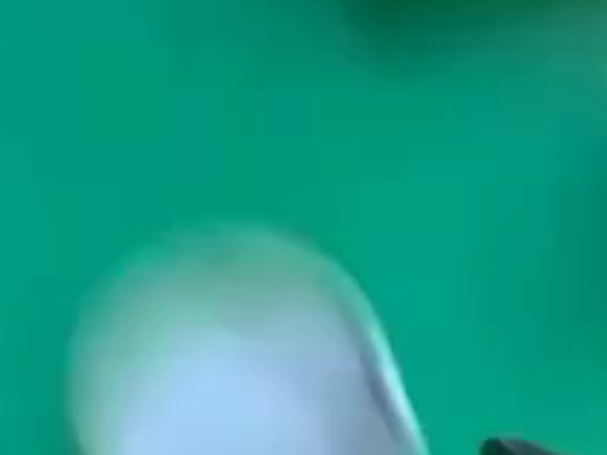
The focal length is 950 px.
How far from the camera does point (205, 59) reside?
0.985 ft

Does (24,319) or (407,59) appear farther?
(407,59)

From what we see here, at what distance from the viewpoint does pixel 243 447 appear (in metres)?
0.208

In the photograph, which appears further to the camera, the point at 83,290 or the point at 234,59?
the point at 234,59

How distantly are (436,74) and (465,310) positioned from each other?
77 millimetres

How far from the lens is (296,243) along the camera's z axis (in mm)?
285

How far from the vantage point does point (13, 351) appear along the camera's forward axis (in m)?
0.253

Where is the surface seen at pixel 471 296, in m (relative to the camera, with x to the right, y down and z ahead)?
(0.048, 0.021, 0.293)

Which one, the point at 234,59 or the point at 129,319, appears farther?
the point at 234,59

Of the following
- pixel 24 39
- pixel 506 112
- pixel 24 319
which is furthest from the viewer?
pixel 506 112

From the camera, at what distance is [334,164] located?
11.73 inches

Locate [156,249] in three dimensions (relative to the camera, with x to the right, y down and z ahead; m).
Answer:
(-0.043, 0.006, 0.274)

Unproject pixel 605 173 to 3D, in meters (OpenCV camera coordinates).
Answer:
(0.090, -0.015, 0.318)

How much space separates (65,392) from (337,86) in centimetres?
12.7

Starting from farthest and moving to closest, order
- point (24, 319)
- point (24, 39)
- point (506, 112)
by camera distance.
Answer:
point (506, 112) > point (24, 39) > point (24, 319)

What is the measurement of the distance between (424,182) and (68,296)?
0.371 feet

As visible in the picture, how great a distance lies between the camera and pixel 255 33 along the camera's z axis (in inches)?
12.12

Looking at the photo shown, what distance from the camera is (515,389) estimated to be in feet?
0.937

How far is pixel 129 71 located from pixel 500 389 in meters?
0.144

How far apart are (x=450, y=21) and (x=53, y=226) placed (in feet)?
0.472

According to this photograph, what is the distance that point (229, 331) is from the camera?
216 mm

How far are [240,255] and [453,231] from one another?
6.5cm

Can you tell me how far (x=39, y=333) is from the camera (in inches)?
10.10
